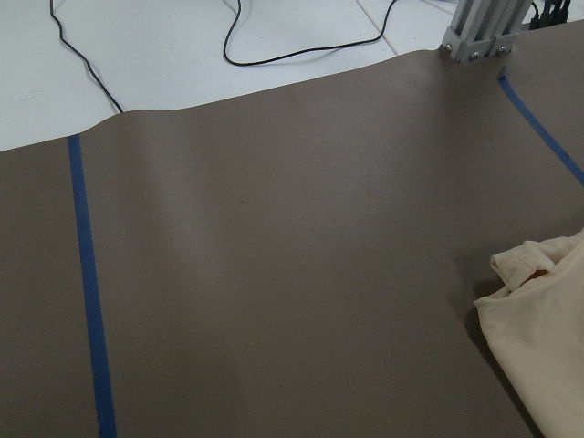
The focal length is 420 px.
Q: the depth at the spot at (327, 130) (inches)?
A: roughly 14.9 in
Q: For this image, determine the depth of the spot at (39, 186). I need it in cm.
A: roughly 34.3 cm
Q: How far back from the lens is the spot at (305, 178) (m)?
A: roughly 0.351 m
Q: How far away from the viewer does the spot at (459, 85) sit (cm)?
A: roughly 41.1 cm
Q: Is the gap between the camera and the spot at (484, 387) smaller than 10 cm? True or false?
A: false
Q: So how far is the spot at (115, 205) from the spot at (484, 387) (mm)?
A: roughly 294 mm
